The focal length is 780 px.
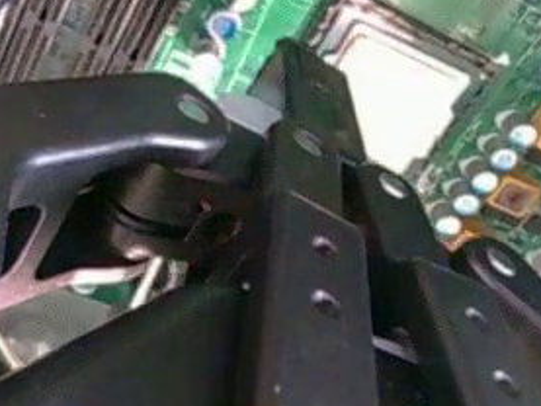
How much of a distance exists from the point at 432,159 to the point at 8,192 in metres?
0.127

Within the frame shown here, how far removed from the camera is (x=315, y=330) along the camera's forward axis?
0.267 feet

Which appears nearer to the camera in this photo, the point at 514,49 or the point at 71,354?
the point at 71,354

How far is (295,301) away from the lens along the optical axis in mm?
83

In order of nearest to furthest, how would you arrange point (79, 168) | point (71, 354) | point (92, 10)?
point (71, 354) < point (79, 168) < point (92, 10)

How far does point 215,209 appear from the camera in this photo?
0.372 feet

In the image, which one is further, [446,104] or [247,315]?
[446,104]

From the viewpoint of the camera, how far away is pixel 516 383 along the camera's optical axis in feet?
0.299

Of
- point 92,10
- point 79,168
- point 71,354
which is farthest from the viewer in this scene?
point 92,10

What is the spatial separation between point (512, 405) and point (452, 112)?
10.1 centimetres

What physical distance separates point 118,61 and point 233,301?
9.1 centimetres

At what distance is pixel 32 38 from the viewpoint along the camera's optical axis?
0.160 meters

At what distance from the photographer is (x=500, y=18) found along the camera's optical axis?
0.171 metres

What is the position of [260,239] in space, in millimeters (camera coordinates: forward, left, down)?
(95, 1, 4)

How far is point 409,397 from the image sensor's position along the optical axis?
0.296ft

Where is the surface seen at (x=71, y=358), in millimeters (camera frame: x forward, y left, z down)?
(72, 18, 14)

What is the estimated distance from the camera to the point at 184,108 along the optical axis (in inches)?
4.41

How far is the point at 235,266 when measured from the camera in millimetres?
99

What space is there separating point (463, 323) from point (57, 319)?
160 mm

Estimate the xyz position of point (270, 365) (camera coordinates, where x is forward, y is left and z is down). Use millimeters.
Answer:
(74, 0, 15)

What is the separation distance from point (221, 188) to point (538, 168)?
0.112 metres

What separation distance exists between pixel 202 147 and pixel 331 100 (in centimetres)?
4.7

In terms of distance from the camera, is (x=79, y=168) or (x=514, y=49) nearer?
(x=79, y=168)
